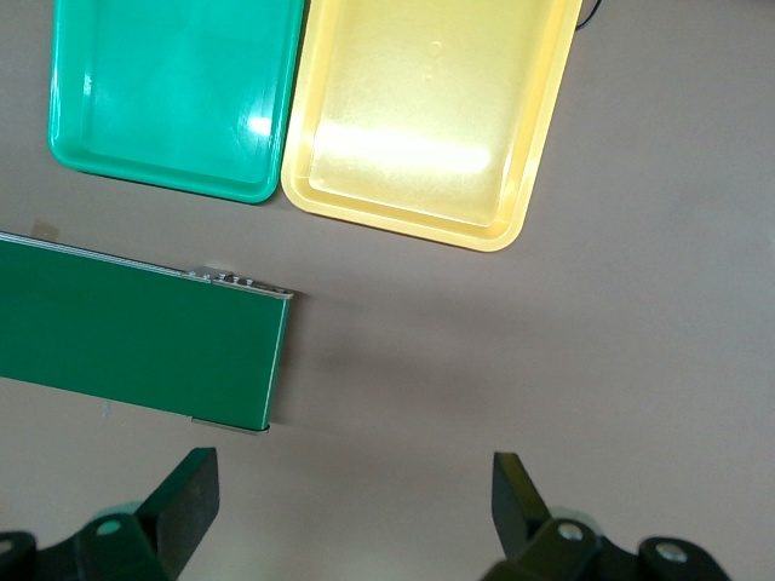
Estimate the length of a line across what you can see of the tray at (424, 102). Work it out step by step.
Physical span ≈ 26.2 cm
Opposite edges: (298, 77), (546, 128)
Span in pixels = √((546 − 298)² + (128 − 77)²) = 253 px
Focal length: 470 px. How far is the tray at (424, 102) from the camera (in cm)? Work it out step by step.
Depth = focal length × physical span / span in pixels = 470 × 26.2 / 253 = 48.7 cm
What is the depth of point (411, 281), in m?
0.54
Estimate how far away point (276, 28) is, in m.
0.50
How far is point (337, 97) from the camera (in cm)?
51.0
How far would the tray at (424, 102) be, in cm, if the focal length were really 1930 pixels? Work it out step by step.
Depth = focal length × physical span / span in pixels = 1930 × 26.2 / 253 = 199.9 cm
